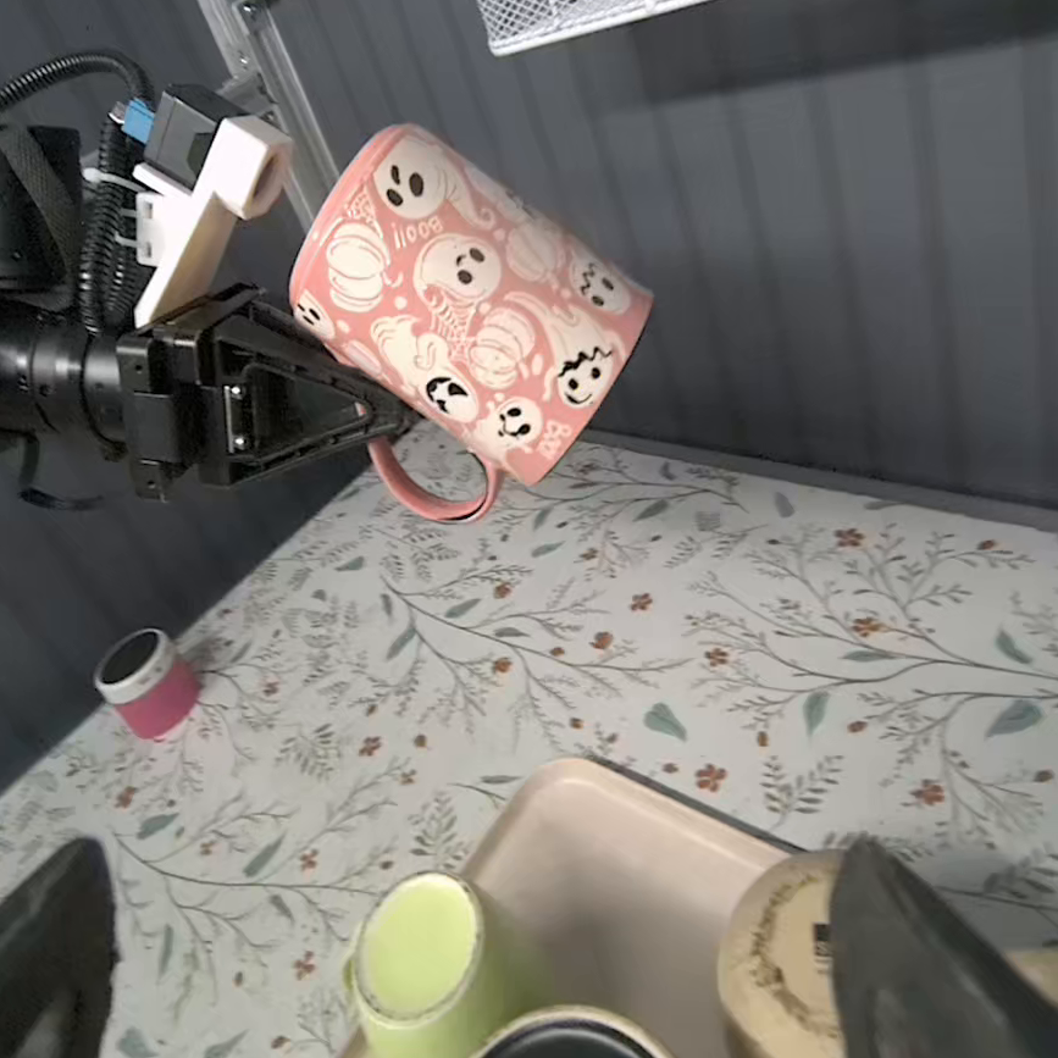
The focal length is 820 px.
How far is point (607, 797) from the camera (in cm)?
46.6
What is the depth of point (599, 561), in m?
0.63
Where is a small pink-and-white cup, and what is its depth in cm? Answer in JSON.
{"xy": [144, 680], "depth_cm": 64.6}
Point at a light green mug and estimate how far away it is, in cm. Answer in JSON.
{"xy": [446, 974], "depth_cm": 31.7}
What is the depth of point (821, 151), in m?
0.50
